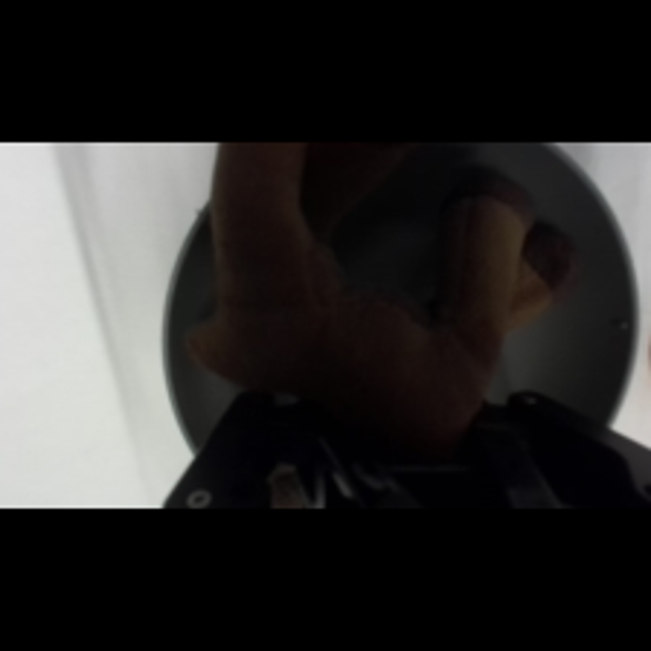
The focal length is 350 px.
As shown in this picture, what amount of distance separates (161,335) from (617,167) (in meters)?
0.246

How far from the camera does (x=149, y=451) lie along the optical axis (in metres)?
0.198

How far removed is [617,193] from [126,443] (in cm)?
29.1

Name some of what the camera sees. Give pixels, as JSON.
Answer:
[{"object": "grey bowl", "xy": [582, 312]}]

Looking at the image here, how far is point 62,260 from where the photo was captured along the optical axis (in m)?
0.176

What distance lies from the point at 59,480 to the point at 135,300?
0.383 ft

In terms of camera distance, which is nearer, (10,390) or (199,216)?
(199,216)

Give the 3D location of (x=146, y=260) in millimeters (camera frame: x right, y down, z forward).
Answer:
(-91, -35, 177)

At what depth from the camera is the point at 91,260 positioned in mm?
176

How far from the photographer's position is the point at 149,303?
0.182m

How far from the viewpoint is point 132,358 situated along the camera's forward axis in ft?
0.614

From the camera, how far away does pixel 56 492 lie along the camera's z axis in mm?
202

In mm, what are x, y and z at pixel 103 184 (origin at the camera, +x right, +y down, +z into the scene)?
(-108, -70, 170)

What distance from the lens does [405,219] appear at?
6.29 inches

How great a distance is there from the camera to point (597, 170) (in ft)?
0.570

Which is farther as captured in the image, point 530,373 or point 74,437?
point 74,437

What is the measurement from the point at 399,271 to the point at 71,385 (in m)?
0.183

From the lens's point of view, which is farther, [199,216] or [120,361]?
[120,361]
